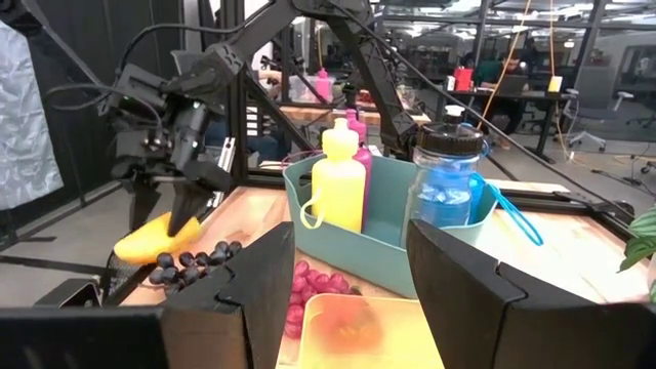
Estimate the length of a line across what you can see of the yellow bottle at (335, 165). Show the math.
Physical size ≈ 13.8 cm
Edges: (330, 222), (340, 118)
Apparent size = √((340 - 330)² + (222 - 118)²) = 104 px
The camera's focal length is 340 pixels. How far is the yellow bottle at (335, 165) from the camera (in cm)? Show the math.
Distance = focal length · physical size / apparent size = 340 · 13.8 / 104 = 45.1 cm
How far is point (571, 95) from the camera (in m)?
3.703
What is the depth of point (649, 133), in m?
4.245
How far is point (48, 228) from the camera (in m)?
2.090
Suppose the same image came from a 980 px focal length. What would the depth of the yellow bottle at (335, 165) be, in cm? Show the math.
Distance = focal length · physical size / apparent size = 980 · 13.8 / 104 = 130.0 cm
